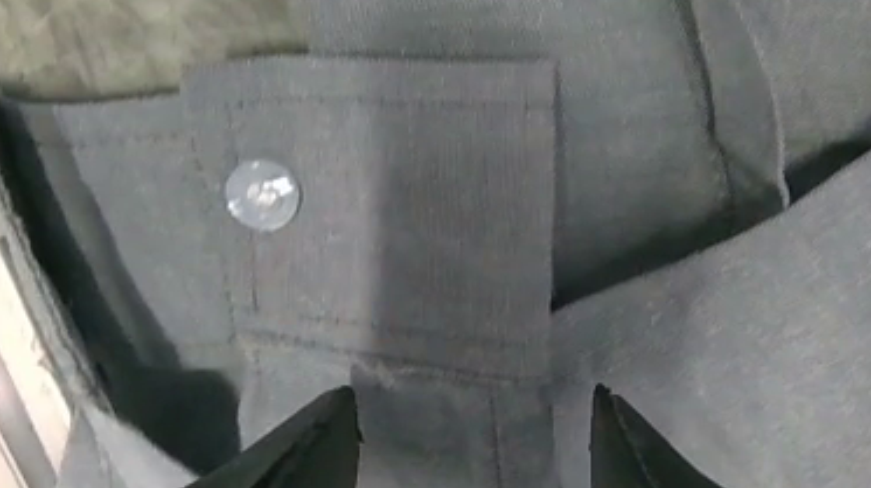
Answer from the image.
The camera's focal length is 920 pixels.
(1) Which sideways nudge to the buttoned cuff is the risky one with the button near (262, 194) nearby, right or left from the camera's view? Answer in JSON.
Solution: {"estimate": "left"}
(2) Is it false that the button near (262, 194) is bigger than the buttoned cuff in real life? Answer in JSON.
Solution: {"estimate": "yes"}
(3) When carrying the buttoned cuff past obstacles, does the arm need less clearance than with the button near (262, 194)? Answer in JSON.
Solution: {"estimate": "no"}
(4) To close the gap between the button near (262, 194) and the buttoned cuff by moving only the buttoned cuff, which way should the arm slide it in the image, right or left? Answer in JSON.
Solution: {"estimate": "left"}
